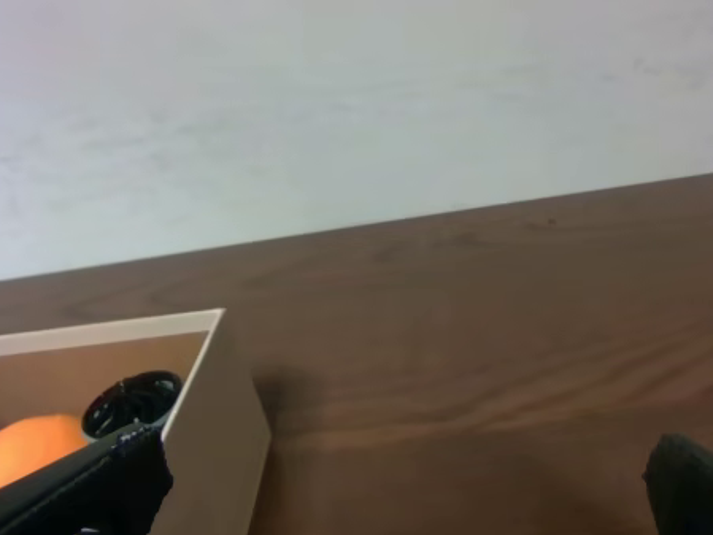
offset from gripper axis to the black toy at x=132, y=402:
Left 0.14 metres, down 0.09 metres
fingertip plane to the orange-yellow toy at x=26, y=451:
0.13 metres
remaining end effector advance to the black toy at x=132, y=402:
0.14 metres
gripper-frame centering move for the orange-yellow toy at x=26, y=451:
Left 0.20 metres, down 0.12 metres
